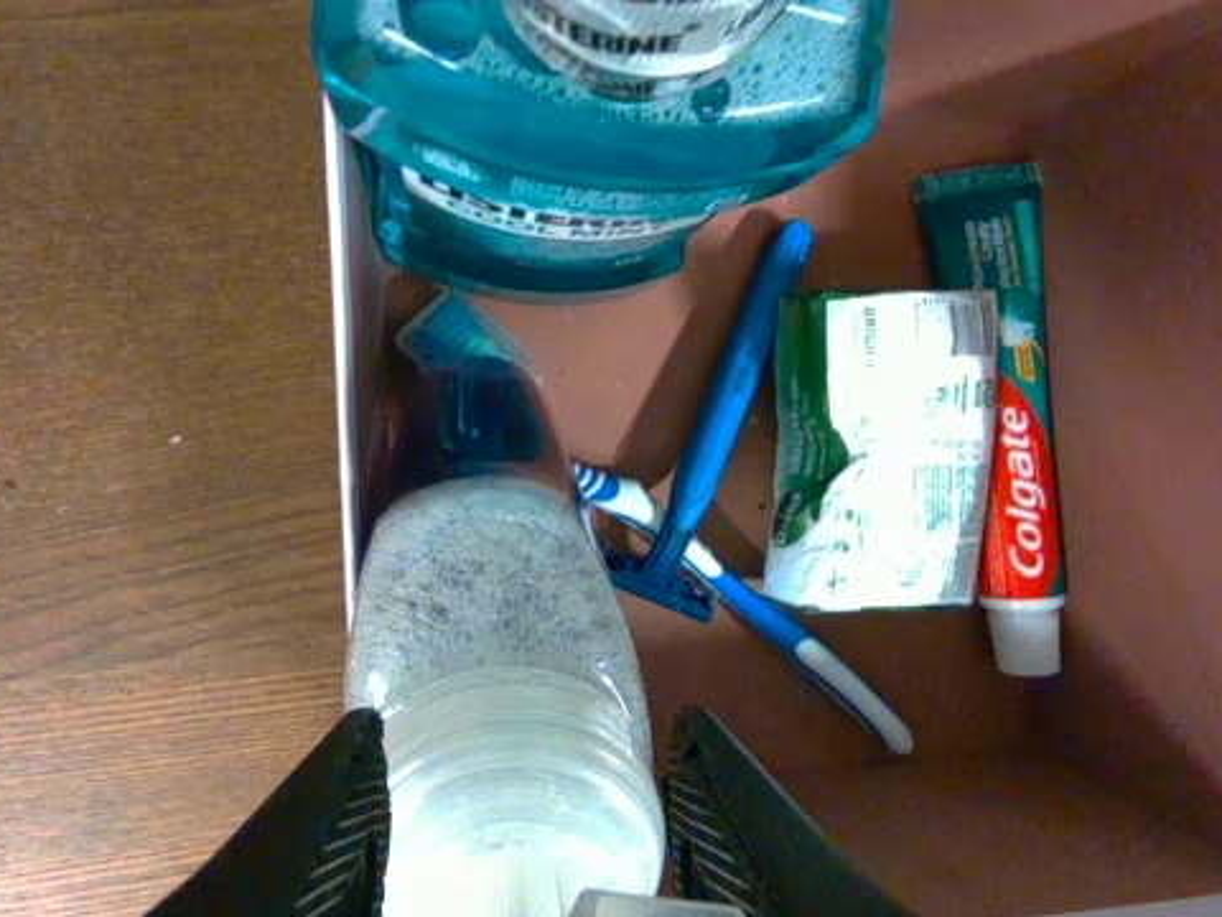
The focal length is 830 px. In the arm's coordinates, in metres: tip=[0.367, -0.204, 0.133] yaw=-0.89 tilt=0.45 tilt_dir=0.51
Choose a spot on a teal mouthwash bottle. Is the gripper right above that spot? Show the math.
Teal mouthwash bottle: at (566, 126)
Going straight down, the gripper lands at: (491, 569)
Offset right in the image ≈ 0.004 m
Offset up in the image ≈ 0.075 m
Image right, in the arm's axes = (cos(yaw), sin(yaw)) = (cos(-0.89), sin(-0.89)) = (0.629, -0.777)
Image up, in the arm's axes = (-sin(yaw), cos(yaw)) = (0.777, 0.629)
Move = offset right × image right + offset up × image up = 0.004 × (0.629, -0.777) + 0.075 × (0.777, 0.629) = (0.061, 0.044) m
Goal = tip + move = (0.367, -0.204) + (0.061, 0.044) = (0.428, -0.160) m
Length of the move = √(0.061² + 0.044²) = 0.075 m
Lined up (within 0.02 m)? 0.075 ≥ 0.02, so no
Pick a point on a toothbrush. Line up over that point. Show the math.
Toothbrush: at (612, 492)
Going straight down, the gripper lands at: (491, 569)
Offset right in the image ≈ 0.032 m
Offset up in the image ≈ 0.023 m
Image right, in the arm's axes = (cos(yaw), sin(yaw)) = (cos(-0.89), sin(-0.89)) = (0.629, -0.777)
Image up, in the arm's axes = (-sin(yaw), cos(yaw)) = (0.777, 0.629)
Move = offset right × image right + offset up × image up = 0.032 × (0.629, -0.777) + 0.023 × (0.777, 0.629) = (0.038, -0.010) m
Goal = tip + move = (0.367, -0.204) + (0.038, -0.010) = (0.405, -0.214) m
Length of the move = √(0.038² + (-0.010)²) = 0.039 m
Lined up before moving (within 0.02 m)? 0.039 ≥ 0.02, so no
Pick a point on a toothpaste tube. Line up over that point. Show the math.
Toothpaste tube: at (978, 202)
Going straight down, the gripper lands at: (491, 569)
Offset right in the image ≈ 0.137 m
Offset up in the image ≈ 0.107 m
Image right, in the arm's axes = (cos(yaw), sin(yaw)) = (cos(-0.89), sin(-0.89)) = (0.629, -0.777)
Image up, in the arm's axes = (-sin(yaw), cos(yaw)) = (0.777, 0.629)
Move = offset right × image right + offset up × image up = 0.137 × (0.629, -0.777) + 0.107 × (0.777, 0.629) = (0.169, -0.039) m
Goal = tip + move = (0.367, -0.204) + (0.169, -0.039) = (0.536, -0.243) m
Length of the move = √(0.169² + (-0.039)²) = 0.173 m
Lined up before moving (within 0.02 m)? 0.173 ≥ 0.02, so no
